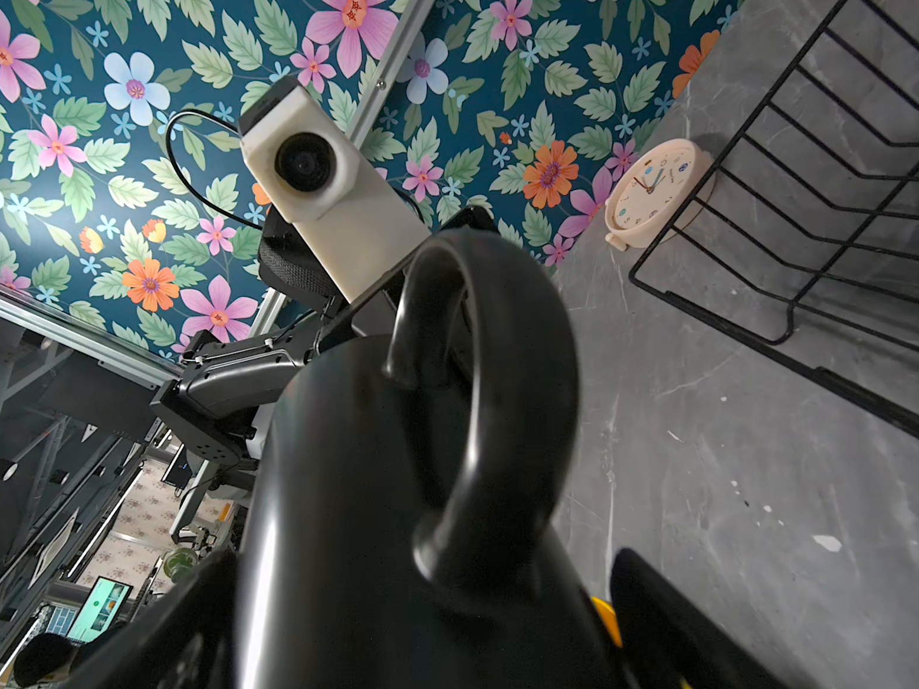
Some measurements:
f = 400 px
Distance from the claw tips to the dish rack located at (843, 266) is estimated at 41.6 cm.
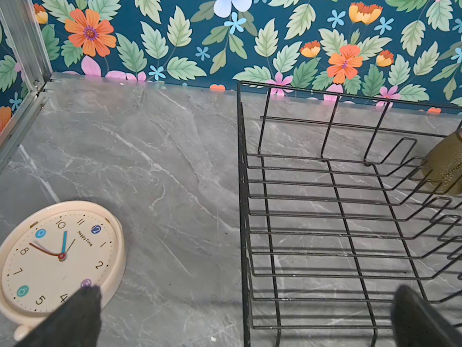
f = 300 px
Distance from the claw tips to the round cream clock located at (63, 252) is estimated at 32.1 cm.
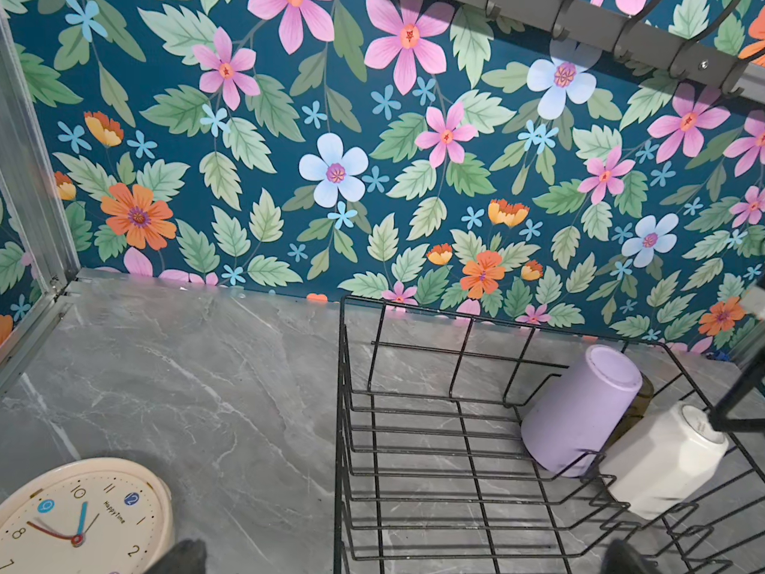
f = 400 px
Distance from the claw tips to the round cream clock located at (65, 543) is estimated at 34.1 cm.
